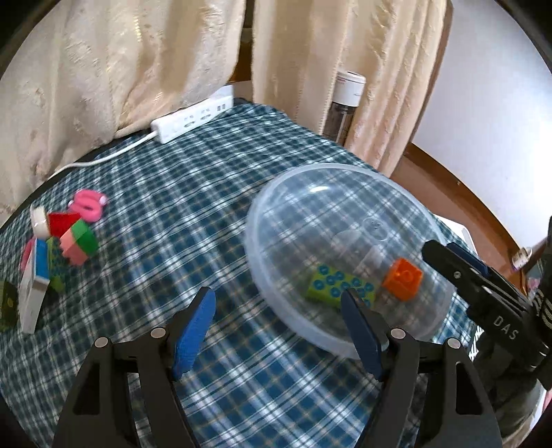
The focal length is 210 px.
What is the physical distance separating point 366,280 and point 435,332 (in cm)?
9.0

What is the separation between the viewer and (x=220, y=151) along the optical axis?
1.005ft

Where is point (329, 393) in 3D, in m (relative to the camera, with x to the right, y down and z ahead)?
(0.042, 0.127, 0.130)

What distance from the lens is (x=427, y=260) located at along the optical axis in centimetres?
13.2

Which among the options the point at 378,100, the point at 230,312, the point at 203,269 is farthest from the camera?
the point at 378,100

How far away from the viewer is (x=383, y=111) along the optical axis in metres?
0.87

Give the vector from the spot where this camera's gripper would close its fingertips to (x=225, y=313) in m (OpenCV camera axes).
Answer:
(-0.043, 0.032, 0.035)

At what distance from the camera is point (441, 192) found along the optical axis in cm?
168.7

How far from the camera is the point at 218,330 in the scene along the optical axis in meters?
0.16

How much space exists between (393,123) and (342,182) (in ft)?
3.33

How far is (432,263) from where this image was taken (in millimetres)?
127

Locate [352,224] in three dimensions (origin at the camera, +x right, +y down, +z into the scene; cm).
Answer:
(8.9, -1.1, 24.0)

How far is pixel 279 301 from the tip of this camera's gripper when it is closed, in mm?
18

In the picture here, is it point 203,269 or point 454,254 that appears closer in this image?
point 454,254

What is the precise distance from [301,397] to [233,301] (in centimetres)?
9.9

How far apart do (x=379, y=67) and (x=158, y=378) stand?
904 mm

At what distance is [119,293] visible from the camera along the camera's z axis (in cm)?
15.9

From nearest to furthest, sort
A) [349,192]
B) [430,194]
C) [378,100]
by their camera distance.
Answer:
[349,192] → [378,100] → [430,194]

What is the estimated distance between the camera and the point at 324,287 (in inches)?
6.80

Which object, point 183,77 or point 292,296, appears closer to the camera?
point 292,296

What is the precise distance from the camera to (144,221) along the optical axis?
214 millimetres

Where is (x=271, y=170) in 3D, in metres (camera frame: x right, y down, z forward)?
(-0.007, -0.087, 0.284)

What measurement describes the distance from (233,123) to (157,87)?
0.618ft

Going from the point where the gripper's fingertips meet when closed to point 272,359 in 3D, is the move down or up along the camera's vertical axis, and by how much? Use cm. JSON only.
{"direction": "down", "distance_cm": 6.3}

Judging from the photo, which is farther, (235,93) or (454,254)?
(235,93)

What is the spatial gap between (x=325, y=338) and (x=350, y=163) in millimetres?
281

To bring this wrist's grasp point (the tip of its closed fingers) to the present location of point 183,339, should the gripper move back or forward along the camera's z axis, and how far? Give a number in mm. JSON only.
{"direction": "back", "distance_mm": 60}
